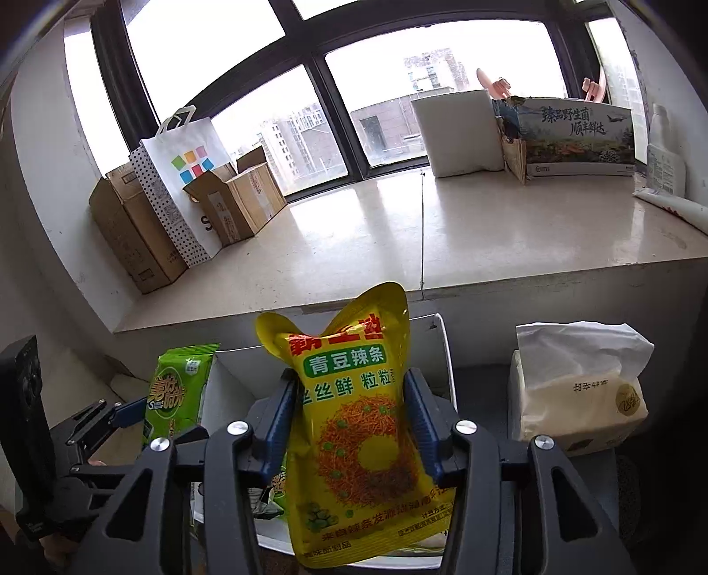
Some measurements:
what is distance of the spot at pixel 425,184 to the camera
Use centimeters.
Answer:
It's about 51.1 cm away.
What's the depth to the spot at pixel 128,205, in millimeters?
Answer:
Around 510 mm.
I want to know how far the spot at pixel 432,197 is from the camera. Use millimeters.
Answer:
439 mm from the camera.
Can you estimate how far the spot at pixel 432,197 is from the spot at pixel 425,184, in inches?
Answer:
Around 3.8 in.
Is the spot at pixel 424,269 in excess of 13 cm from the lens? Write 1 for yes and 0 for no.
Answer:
1
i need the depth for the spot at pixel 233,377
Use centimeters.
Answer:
Roughly 35.1 cm from the viewpoint.
